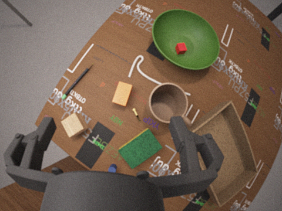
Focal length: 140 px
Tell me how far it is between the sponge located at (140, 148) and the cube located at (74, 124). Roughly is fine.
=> Approx. 16 cm.
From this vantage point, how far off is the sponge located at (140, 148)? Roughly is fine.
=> Approx. 32 cm.
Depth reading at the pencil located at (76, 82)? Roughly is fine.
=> Approx. 35 cm.
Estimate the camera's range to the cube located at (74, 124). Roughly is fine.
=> Approx. 31 cm.
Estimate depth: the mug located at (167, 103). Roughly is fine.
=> Approx. 36 cm.
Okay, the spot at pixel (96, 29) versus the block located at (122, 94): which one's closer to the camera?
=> The block located at (122, 94).
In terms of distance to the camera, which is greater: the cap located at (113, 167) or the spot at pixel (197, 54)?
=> The spot at pixel (197, 54).
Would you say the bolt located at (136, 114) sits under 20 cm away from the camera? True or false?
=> False.
